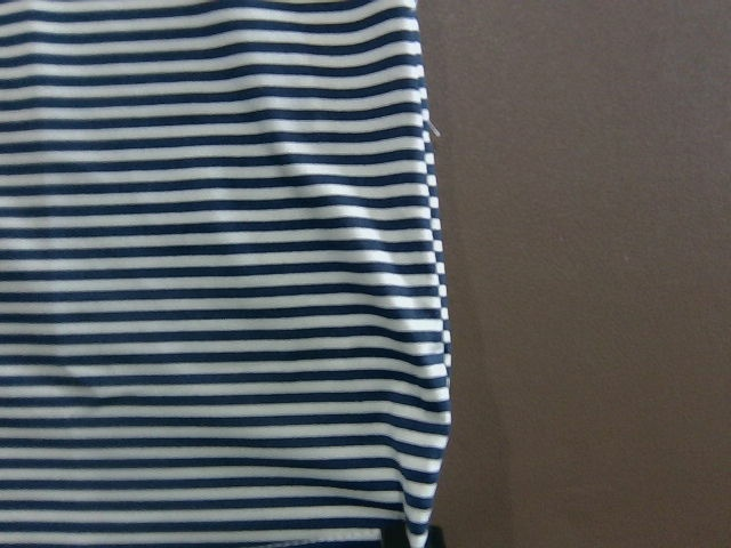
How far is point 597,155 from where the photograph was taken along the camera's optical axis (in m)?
0.16

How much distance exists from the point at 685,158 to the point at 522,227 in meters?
0.05

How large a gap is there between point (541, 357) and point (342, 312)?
61mm

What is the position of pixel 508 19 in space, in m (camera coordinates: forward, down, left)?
(0.156, -0.075, -0.042)

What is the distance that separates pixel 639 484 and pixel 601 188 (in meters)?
0.09

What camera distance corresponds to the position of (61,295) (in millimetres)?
161

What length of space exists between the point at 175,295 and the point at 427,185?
0.08 m

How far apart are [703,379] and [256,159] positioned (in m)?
0.15

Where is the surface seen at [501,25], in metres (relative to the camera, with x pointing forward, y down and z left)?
(0.156, -0.073, -0.040)

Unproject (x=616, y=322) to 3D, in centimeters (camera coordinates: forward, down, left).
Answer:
(15.6, 1.5, -7.4)

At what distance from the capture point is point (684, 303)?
15.6 centimetres

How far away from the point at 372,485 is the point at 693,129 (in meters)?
0.14

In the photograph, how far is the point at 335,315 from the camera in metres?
0.15

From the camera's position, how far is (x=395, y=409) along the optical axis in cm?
15.3

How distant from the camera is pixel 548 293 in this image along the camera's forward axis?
0.513ft

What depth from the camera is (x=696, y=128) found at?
155mm

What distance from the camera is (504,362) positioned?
156 mm

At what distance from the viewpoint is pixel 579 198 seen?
6.15 inches
